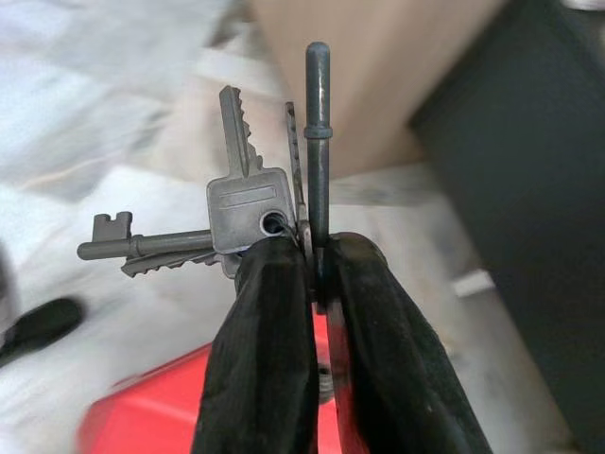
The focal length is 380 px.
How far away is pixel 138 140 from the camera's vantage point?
86.1cm

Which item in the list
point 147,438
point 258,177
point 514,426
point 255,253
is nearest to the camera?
point 255,253

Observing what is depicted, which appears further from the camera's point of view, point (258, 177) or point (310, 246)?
point (258, 177)

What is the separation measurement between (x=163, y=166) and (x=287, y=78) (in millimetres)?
355

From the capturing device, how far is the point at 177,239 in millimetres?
132

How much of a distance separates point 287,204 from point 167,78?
0.960 metres

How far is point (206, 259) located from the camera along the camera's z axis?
0.133m

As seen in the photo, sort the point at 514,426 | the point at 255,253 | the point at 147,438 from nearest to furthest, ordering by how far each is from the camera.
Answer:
the point at 255,253 → the point at 147,438 → the point at 514,426

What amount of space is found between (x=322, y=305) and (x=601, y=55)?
1.856 feet

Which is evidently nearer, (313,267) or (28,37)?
(313,267)

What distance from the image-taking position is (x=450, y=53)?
638 mm

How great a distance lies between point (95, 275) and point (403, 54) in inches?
26.41

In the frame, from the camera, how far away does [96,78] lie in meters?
0.896

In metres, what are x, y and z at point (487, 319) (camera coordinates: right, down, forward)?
(0.445, 0.230, 0.909)

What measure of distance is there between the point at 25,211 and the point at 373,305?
86.6cm

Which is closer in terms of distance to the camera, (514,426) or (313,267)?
(313,267)

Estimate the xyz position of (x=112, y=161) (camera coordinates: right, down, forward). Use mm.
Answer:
(-412, -135, 828)

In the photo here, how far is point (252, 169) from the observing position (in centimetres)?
12.6

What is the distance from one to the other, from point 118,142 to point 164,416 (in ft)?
2.329

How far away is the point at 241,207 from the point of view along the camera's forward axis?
0.379ft

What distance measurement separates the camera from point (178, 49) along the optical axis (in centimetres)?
98.3

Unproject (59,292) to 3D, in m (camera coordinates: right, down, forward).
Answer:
(-0.441, 0.126, 0.692)

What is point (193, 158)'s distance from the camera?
2.878 feet
